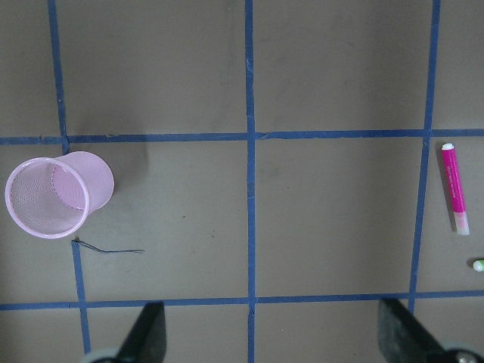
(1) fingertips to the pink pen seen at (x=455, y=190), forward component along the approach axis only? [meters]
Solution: 0.327
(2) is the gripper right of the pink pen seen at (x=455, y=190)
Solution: No.
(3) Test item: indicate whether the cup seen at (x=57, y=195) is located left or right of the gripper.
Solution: left
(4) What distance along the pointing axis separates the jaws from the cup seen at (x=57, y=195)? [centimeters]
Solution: 30.7
